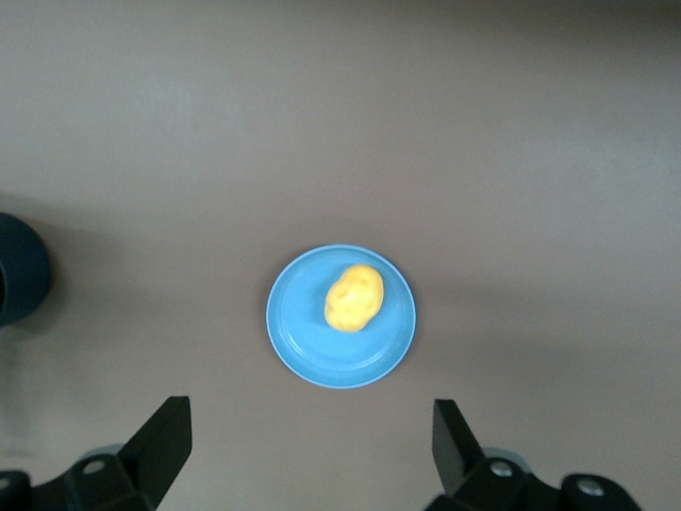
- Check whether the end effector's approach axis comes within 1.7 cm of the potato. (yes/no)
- No
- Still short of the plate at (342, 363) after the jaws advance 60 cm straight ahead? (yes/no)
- No
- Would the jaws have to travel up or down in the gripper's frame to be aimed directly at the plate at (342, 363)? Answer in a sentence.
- You'd move down.
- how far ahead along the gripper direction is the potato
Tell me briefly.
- Still 35 cm.
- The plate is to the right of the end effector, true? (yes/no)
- Yes
